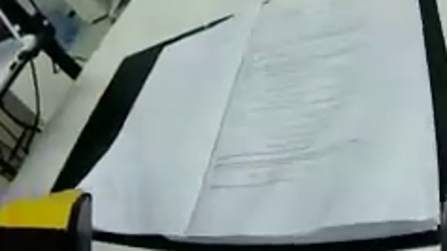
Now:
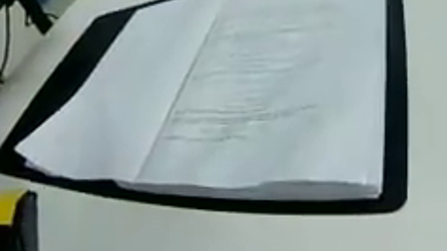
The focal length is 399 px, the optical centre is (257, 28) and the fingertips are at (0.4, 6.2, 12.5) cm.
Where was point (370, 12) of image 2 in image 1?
[405, 24]
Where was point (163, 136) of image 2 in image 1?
[208, 185]
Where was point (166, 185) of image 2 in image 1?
[218, 237]
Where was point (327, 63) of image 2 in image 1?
[367, 87]
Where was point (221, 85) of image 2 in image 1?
[261, 124]
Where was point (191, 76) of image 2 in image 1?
[228, 116]
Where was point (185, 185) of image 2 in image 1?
[237, 236]
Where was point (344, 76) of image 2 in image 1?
[389, 100]
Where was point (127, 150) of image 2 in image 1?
[173, 202]
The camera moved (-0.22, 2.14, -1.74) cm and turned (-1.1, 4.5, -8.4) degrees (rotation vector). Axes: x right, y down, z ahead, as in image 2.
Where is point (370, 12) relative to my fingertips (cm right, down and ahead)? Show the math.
Match in image 1: (405, 24)
Lens distortion: too large to triangulate
Depth ≈ 34.8 cm
Right of the camera ≈ 10.2 cm
Down from the camera ≈ -1.5 cm
From the fingertips = (right, down, depth) - fingertips = (10.2, -1.5, 34.8) - (0.4, 6.2, 12.5) = (9.8, -7.7, 22.3) cm
Between the fingers? no
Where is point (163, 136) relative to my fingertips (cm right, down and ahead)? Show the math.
Match in image 1: (208, 185)
Lens distortion: too large to triangulate
Depth ≈ 32.2 cm
Right of the camera ≈ -8.0 cm
Down from the camera ≈ 9.2 cm
From the fingertips = (right, down, depth) - fingertips = (-8.0, 9.2, 32.2) - (0.4, 6.2, 12.5) = (-8.4, 3.0, 19.7) cm
Between the fingers? no
